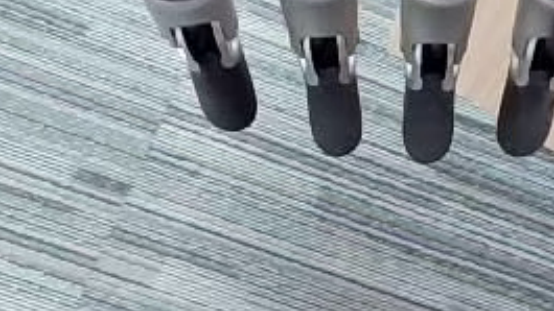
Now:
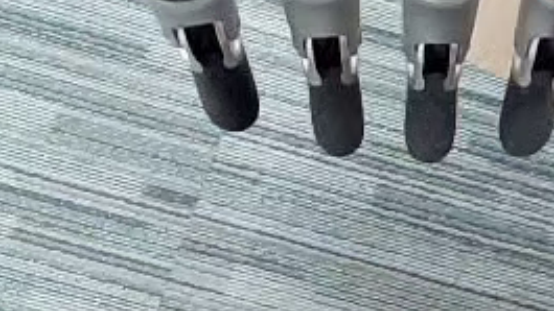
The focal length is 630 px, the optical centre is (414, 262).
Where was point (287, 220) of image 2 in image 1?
[224, 215]
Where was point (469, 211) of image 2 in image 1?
[411, 220]
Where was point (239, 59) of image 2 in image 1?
on the gripper
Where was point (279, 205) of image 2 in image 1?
[216, 199]
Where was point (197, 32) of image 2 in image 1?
on the gripper
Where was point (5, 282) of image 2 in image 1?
out of view
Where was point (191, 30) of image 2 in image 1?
on the gripper
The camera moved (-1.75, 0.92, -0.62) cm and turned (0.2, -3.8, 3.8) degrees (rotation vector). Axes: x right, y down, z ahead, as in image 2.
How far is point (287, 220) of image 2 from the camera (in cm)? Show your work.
In image 1: (224, 215)
Lens distortion: small
Without the rotation = (224, 215) rotated by (-0.2, 3.8, -3.8) degrees = (266, 229)
Disparity in x = 266 - 287 = -21 px
Pixels from centre = 266 - 414 = -148 px
Depth = (focal length · move right - pixels from centre · move ahead) / disparity = (630 · (-1.75) - (-148) · (-0.62)) / (-21) = (-1102.5 - 91.76) / (-21) = -1194.26 / (-21) = 56.9 cm
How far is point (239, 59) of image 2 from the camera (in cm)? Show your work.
In image 1: it moves with the camera, so can't triangulate
Depth ≈ 13.7 cm
